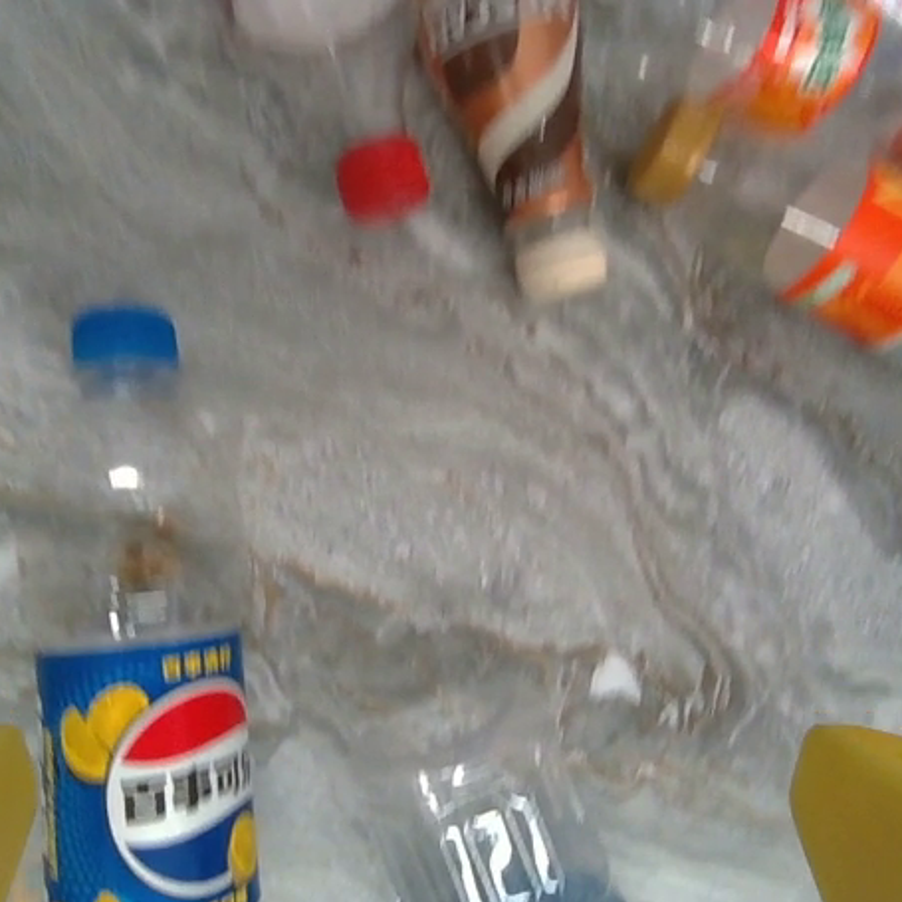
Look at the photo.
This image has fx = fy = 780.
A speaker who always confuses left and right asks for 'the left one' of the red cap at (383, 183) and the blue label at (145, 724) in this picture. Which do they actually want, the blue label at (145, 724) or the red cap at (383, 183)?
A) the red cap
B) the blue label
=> A
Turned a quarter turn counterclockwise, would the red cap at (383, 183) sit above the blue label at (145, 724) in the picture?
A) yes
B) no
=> A
